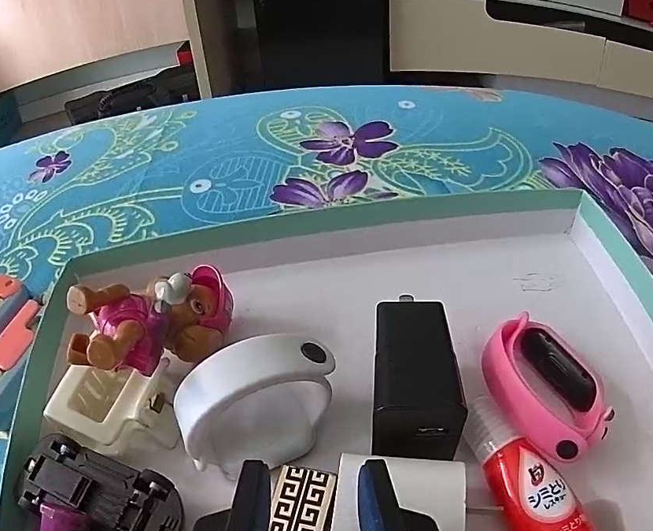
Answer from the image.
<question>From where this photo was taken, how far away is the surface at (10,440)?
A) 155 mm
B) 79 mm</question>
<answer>A)</answer>
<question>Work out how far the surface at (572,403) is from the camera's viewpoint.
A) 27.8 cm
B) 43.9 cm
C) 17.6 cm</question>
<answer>C)</answer>
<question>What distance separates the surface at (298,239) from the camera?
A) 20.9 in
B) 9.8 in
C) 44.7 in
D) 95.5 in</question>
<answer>B)</answer>
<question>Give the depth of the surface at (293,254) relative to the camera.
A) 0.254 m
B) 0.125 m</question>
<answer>A)</answer>
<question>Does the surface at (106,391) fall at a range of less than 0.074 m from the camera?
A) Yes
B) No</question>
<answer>B)</answer>
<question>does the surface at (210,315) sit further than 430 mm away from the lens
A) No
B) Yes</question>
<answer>A)</answer>
